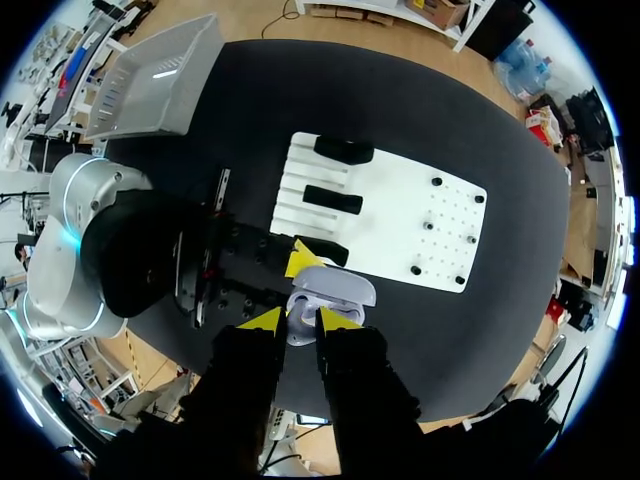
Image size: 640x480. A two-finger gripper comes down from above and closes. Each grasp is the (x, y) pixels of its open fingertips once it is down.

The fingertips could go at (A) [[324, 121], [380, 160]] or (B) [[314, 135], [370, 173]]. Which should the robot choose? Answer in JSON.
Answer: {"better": "B", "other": "slips"}

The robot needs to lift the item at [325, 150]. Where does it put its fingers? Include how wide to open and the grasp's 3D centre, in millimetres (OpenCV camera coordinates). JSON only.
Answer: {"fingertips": [[338, 172], [346, 137]], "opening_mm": 47, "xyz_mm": [42, -96, 243]}

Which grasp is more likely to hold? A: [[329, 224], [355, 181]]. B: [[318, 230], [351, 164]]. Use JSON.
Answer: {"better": "A", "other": "blocked"}

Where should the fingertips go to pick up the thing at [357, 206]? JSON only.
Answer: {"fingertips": [[328, 217], [336, 183]]}

